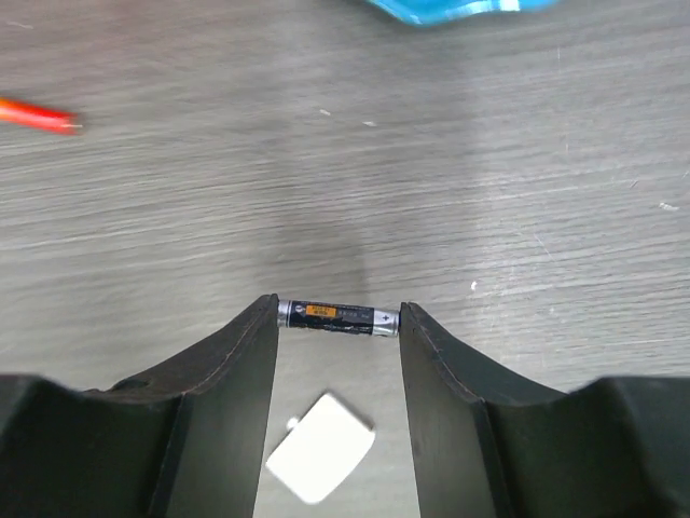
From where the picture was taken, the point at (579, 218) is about 19.6 centimeters away.
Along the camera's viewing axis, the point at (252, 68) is 19.5 centimeters out.
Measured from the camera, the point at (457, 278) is 20.2 centimeters away.
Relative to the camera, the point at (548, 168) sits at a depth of 19.4 centimeters.
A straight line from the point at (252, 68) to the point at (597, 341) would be 20.9 centimeters long.
